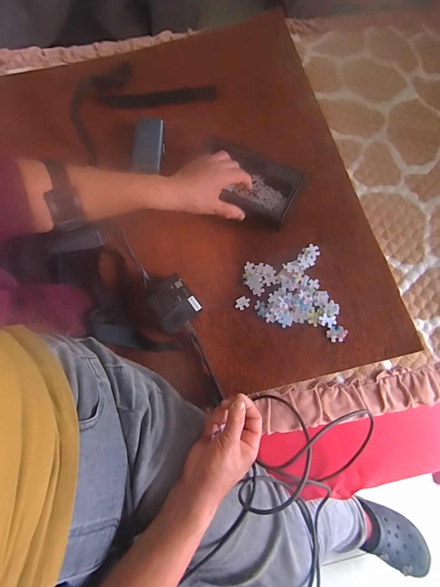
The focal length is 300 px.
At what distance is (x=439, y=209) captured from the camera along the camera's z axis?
1.802 ft

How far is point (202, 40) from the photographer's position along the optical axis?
2.002 feet

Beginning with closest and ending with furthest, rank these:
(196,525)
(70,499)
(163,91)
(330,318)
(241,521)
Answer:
(70,499) → (196,525) → (241,521) → (330,318) → (163,91)

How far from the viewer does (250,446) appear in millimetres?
387

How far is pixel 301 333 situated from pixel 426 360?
215 mm

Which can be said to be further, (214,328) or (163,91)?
(163,91)

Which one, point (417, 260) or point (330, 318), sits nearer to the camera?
point (330, 318)

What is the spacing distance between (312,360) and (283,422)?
0.339 feet

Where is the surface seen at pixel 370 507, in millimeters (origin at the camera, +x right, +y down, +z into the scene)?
(352, 502, 709)

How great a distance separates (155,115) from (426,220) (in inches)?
21.20

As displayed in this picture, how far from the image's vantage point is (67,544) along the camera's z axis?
0.931 feet

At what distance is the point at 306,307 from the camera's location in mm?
491

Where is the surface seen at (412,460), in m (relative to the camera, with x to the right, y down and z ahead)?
(0.303, 0.263, 0.476)

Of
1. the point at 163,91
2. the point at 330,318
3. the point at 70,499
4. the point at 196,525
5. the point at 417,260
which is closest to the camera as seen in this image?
the point at 70,499

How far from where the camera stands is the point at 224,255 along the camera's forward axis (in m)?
0.551

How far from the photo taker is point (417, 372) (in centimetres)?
48.4

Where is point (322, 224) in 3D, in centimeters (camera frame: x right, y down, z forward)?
(17.7, -12.0, 52.5)

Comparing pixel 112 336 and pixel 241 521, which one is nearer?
pixel 241 521

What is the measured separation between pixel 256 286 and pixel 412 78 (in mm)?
553

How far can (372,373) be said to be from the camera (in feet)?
1.568

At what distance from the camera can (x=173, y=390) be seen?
1.452ft

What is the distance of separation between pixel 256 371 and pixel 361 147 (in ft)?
1.569

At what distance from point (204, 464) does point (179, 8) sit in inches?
49.09
